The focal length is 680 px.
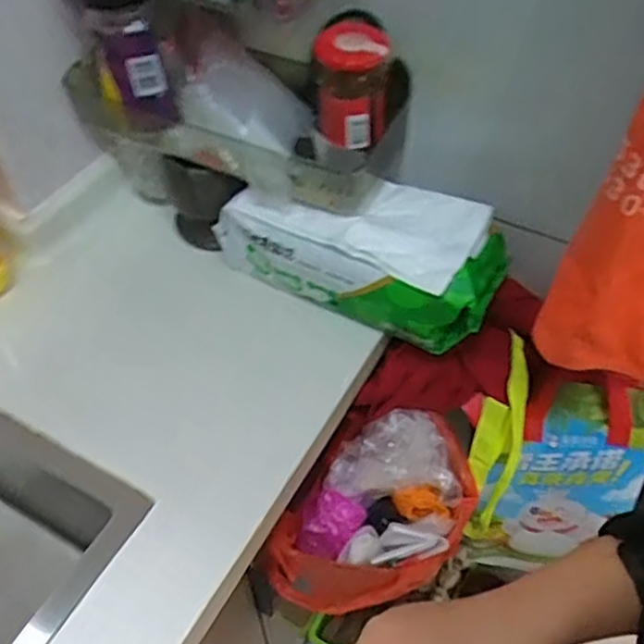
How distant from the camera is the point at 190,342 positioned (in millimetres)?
816

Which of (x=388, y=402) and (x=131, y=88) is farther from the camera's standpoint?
(x=388, y=402)

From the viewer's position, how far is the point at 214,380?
83.6cm

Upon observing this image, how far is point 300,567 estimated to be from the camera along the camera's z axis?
674 mm

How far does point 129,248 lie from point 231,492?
1.108 feet

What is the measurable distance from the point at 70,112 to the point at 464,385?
0.533 m

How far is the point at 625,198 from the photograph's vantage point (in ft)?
1.463

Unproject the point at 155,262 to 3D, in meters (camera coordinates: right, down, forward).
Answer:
(-0.190, -0.068, 0.779)

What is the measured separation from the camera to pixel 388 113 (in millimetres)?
653

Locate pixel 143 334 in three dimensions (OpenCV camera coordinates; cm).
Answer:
(-21.3, 1.5, 81.7)

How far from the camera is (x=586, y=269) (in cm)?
49.9

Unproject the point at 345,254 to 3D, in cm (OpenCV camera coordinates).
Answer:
(2.2, -6.4, 64.9)

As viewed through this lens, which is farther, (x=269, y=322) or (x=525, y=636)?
(x=269, y=322)

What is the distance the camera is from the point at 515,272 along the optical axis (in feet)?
2.459

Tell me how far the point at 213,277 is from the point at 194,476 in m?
0.276

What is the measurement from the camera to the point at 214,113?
67.1 cm

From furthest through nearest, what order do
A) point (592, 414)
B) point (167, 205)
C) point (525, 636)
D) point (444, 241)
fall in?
point (167, 205), point (592, 414), point (444, 241), point (525, 636)

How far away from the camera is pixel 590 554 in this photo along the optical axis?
14.31 inches

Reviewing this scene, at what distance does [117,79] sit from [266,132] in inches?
6.63

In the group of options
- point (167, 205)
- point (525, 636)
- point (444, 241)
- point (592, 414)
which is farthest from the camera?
point (167, 205)

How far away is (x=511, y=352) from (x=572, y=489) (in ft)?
0.589

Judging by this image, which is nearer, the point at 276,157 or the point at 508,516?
the point at 276,157

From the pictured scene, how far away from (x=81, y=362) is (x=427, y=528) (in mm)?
453
